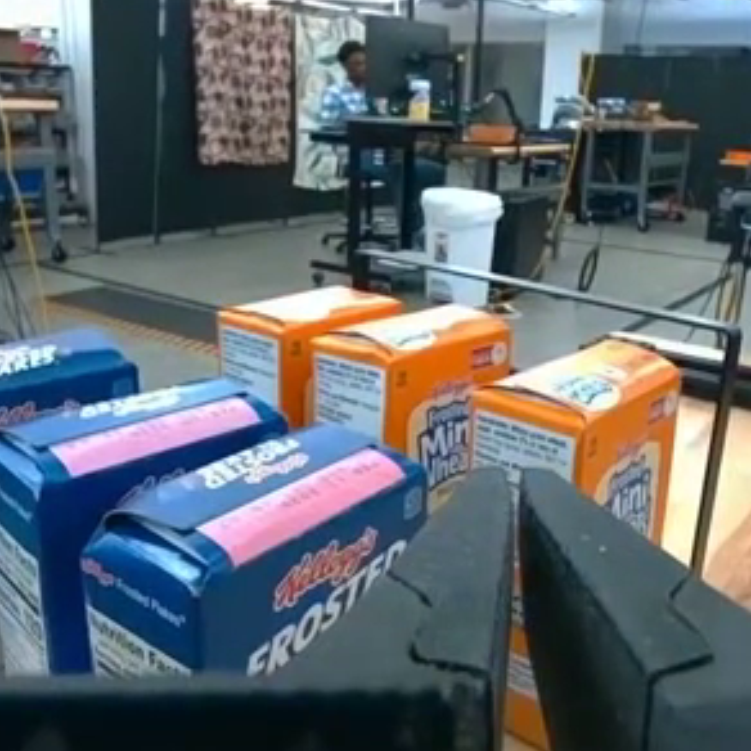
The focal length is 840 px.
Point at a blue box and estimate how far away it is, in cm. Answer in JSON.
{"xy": [235, 559], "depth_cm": 17.0}
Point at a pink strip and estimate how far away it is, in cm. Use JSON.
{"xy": [281, 515], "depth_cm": 18.1}
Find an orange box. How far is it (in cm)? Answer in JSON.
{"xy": [268, 327], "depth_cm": 33.6}
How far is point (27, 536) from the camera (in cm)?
19.6
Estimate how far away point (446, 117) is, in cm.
470.9
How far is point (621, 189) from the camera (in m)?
5.85
